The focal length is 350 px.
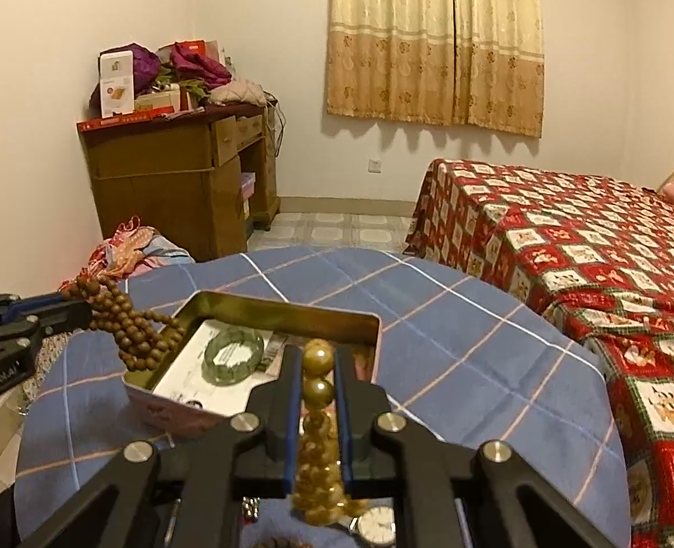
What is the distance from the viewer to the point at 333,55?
72.71 inches

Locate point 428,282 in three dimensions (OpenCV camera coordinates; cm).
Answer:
(12.5, 1.2, 46.1)

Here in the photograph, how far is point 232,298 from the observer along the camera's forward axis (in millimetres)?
352

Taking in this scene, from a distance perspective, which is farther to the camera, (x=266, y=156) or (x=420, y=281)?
(x=266, y=156)

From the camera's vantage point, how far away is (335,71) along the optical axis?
1.90 metres

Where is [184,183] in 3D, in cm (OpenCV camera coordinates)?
(-55.9, -33.4, 115.5)

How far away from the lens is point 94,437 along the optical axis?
0.22m

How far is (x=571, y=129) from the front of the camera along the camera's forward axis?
1.97 meters

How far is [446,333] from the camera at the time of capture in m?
0.37

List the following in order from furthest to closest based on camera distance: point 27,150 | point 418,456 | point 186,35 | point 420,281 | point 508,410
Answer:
point 186,35 → point 27,150 → point 420,281 → point 508,410 → point 418,456

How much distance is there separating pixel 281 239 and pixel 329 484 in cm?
198.3

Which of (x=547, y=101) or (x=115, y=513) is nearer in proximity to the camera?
(x=115, y=513)

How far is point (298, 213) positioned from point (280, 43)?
47.20 inches

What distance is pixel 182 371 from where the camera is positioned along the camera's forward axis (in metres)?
0.30

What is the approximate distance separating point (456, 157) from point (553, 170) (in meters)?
0.81

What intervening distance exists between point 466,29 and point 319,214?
1.65 m

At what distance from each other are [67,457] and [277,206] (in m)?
2.29

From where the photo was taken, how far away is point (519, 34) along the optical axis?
1651 millimetres

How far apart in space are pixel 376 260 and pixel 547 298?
295mm

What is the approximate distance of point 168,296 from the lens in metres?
0.41

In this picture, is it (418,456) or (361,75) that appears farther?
(361,75)

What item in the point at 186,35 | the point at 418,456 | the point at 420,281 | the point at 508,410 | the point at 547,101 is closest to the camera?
the point at 418,456

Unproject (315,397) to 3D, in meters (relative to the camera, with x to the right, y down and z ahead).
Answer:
(-0.007, 0.040, 0.106)
